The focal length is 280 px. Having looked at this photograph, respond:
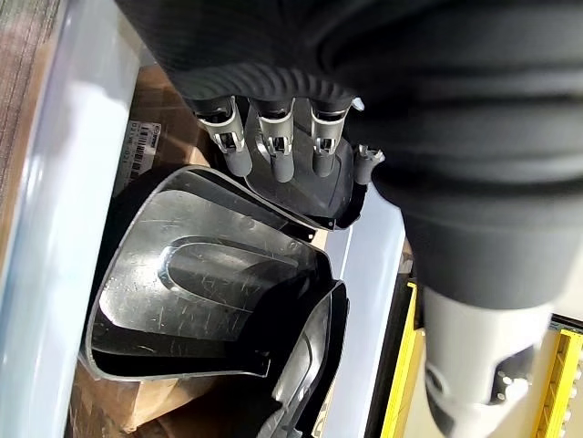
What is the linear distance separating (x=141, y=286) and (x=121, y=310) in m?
0.02

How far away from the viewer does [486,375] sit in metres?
0.07

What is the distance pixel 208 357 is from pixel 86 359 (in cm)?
13.0

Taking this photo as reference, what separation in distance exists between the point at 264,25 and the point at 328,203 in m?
0.37

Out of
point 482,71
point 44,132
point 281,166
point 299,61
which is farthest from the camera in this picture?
point 281,166

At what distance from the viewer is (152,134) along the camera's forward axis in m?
0.31

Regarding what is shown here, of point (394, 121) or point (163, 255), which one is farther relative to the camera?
point (163, 255)

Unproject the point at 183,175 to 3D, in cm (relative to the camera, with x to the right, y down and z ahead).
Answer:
(-9.6, -5.0, 23.9)

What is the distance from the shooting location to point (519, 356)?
0.06 meters

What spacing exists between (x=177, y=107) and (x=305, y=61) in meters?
0.28

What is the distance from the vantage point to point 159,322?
27.1cm

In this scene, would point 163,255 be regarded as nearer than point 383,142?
No

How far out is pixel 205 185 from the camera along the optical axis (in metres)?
0.27

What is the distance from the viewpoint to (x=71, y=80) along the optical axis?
0.13 metres

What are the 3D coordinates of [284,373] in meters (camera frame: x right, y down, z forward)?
(-0.015, 0.154, 0.319)

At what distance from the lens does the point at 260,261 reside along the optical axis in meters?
0.36

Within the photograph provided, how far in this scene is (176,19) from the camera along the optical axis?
0.07 meters

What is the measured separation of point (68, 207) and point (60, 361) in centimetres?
8.1

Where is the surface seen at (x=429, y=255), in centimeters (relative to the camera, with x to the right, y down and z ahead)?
(2.9, 0.4, 6.3)

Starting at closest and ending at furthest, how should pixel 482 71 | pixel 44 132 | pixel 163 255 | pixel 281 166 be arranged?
pixel 482 71, pixel 44 132, pixel 281 166, pixel 163 255

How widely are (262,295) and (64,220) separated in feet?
0.87

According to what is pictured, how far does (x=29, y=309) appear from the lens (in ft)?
0.45

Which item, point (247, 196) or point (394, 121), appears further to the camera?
point (247, 196)
